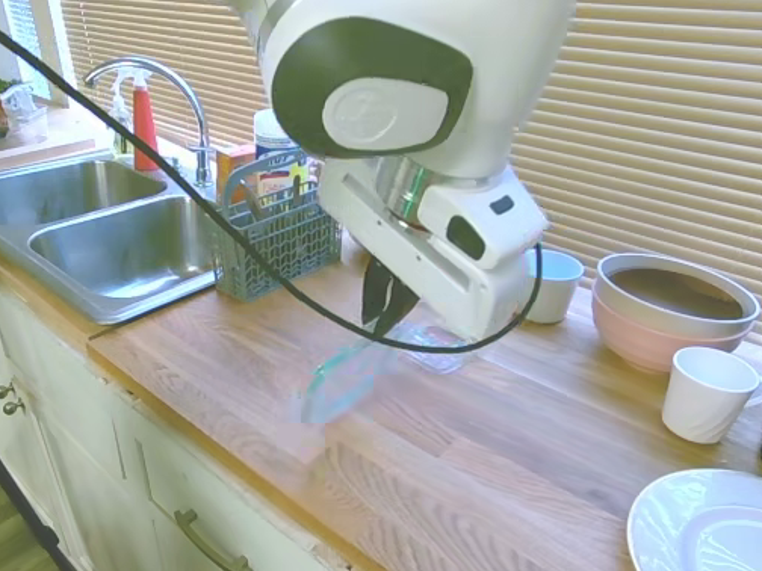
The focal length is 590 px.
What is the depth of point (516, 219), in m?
0.40
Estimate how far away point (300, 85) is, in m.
0.30
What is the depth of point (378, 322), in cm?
54.3
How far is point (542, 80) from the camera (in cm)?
34.4
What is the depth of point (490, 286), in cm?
40.2
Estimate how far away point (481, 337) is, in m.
0.44
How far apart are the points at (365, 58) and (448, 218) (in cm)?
13.5
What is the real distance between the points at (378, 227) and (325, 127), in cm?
16.9
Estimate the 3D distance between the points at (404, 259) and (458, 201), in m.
0.09
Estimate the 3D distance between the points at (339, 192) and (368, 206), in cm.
3.4
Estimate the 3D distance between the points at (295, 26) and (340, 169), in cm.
18.8
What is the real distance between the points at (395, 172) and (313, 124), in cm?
10.0
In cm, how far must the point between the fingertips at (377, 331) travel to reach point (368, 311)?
3.1
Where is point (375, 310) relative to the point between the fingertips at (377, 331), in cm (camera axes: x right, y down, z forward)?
-0.4, -2.1, -3.2
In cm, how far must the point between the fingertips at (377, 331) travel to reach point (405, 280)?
10.5
